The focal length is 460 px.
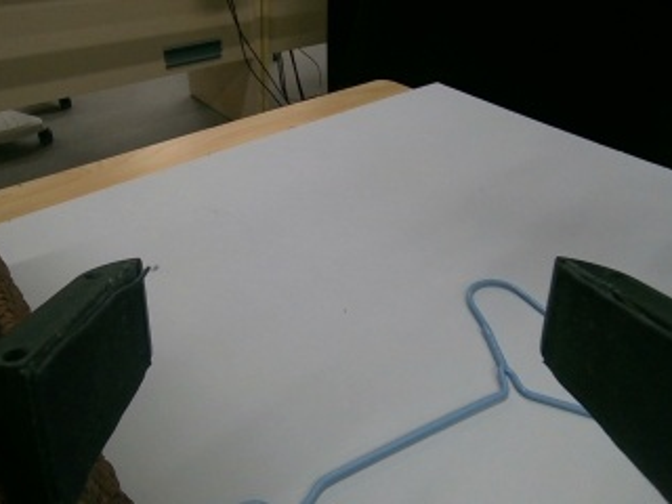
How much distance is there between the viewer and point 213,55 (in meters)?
1.512

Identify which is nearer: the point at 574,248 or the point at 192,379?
the point at 192,379

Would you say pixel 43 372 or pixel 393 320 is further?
pixel 393 320

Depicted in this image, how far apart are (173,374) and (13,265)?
0.172m

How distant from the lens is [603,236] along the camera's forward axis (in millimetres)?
425

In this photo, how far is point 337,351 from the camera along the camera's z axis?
0.300 meters

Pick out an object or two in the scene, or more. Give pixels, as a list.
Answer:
- hanger [421, 429]

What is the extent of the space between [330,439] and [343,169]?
298 millimetres

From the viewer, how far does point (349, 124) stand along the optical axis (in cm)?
56.7

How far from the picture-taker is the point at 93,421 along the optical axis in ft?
0.230

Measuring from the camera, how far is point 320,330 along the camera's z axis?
1.023 feet

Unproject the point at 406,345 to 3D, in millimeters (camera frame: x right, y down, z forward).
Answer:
(46, 62, 309)

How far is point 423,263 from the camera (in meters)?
0.375

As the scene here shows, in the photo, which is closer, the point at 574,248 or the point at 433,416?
the point at 433,416

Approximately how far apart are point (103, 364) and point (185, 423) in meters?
0.199

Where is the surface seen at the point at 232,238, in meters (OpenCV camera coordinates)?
(-0.088, -0.012, 0.380)

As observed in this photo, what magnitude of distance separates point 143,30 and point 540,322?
4.638 ft

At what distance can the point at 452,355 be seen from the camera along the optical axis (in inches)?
12.04
